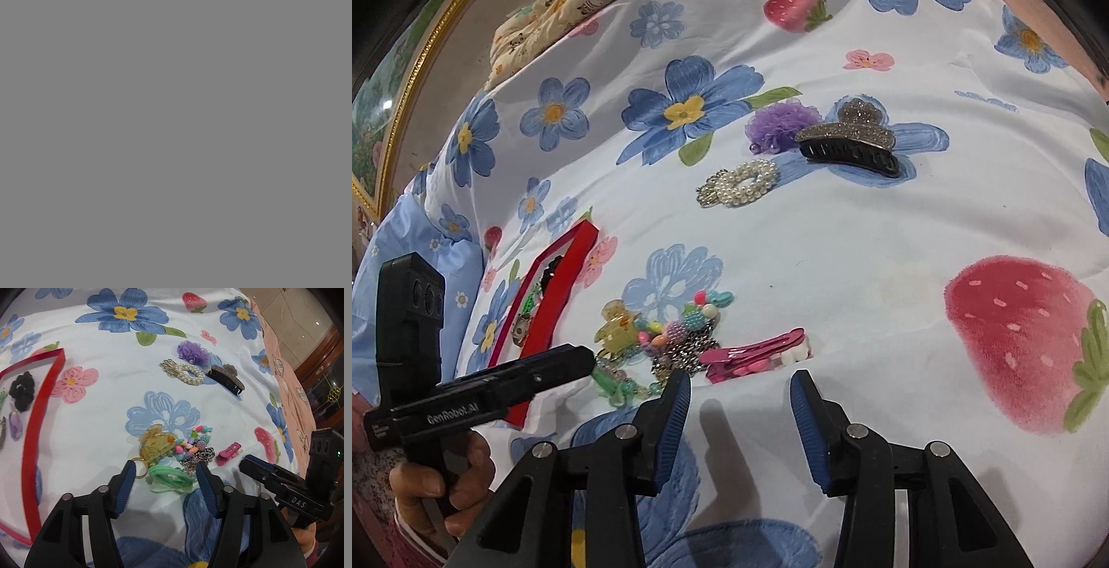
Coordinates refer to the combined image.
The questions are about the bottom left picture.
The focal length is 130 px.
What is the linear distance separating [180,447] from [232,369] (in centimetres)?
24.3

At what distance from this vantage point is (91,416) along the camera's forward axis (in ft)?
0.486

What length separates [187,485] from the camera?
0.425 feet

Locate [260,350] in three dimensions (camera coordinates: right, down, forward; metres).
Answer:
(0.424, -0.355, 0.398)

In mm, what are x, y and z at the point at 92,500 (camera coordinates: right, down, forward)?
(-43, 41, 61)

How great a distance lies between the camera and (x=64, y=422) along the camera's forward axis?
0.132m

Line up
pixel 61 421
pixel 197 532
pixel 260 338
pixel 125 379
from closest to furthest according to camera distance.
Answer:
1. pixel 197 532
2. pixel 61 421
3. pixel 125 379
4. pixel 260 338

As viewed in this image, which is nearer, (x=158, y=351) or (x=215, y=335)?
(x=158, y=351)

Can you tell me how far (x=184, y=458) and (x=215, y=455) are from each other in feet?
0.178

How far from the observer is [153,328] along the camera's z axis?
28.9cm

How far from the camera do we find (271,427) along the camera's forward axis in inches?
11.41

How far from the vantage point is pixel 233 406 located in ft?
0.821

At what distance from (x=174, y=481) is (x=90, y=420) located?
12.1cm

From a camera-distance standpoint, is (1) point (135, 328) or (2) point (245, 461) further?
(1) point (135, 328)

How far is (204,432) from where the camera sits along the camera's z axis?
0.189m

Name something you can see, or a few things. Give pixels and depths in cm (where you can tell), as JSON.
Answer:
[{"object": "black scrunchie", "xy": [21, 394]}, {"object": "pink clip", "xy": [228, 453], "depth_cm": 18.5}, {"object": "pearl band", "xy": [186, 372]}, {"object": "mint green hair tie", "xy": [170, 480]}, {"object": "gold ring", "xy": [139, 468]}, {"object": "silver chain", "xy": [202, 455]}]

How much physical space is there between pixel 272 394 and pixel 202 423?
49.0cm

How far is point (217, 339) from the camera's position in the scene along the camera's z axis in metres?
0.422
